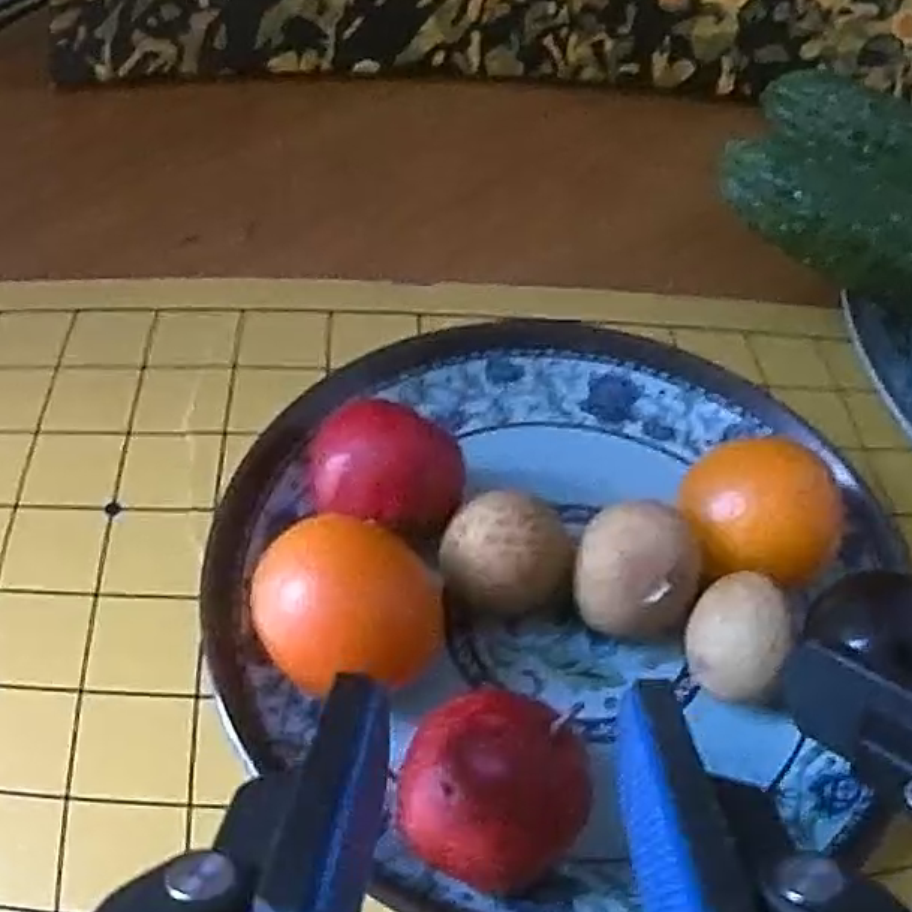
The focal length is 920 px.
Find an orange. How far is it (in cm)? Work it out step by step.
Position in the image: (346, 596)
Edge pixels: (250, 611), (439, 593)
Size in pixels = sqrt((439 - 250)^2 + (611 - 593)^2) = 190 px
Actual size ≈ 3.3 cm
Depth = focal length * actual size / size in pixels = 920 * 3.3 / 190 = 16.0 cm
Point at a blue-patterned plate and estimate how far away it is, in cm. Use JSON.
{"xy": [578, 414], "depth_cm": 22.1}
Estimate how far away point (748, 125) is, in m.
0.364
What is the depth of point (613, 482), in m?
0.210
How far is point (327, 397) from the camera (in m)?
0.200
